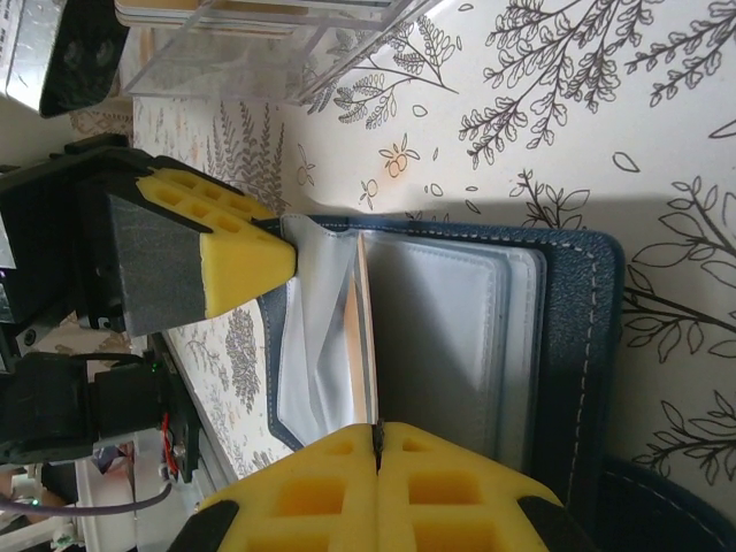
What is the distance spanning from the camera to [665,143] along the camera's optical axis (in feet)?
0.248

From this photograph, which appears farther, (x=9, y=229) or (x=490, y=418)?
(x=9, y=229)

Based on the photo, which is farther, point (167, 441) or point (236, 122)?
point (167, 441)

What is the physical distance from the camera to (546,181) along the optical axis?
3.73 inches

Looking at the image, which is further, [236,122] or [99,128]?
[99,128]

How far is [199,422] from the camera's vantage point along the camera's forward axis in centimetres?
37.5

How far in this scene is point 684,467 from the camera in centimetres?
7.6

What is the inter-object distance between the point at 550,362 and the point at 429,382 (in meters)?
0.035

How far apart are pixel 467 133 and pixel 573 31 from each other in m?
0.032

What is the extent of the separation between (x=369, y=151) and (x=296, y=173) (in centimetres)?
5.6

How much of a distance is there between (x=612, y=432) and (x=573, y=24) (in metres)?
0.080

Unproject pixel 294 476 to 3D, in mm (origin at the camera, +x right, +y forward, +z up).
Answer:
(-12, 70, -31)

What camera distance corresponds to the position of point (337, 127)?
163 mm

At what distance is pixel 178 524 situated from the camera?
46.3 cm

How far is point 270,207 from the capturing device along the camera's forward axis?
217 mm

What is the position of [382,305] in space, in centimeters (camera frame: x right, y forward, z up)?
(0.3, 12.9, -0.8)

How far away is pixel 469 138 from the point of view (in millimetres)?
112

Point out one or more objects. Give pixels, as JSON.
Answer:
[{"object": "clear slotted rack", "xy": [254, 52]}, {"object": "orange-tan credit card", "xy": [366, 334]}]
